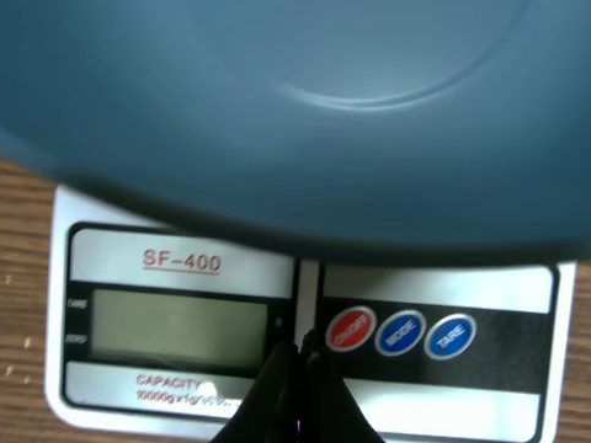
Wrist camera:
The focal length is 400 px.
In this photo, of point <14, 304> and point <144, 319>, the more distant one is point <14, 304>.
From point <144, 319> to the white scale at <427, 368> it is 8.3 cm.
Looking through the camera, the white scale at <427, 368> is about 11.3 cm away.
The vector from point <14, 304> to point <160, 375> has a length of 6.2 cm.
Point <84, 224> lies at roughly 11.7 cm from the camera.
